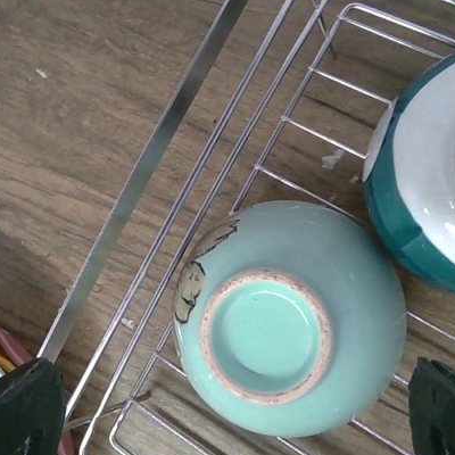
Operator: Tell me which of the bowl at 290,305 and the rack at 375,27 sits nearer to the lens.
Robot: bowl
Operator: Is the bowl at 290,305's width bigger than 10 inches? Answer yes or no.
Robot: no
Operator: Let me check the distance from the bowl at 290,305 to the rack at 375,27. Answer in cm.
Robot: 18.0
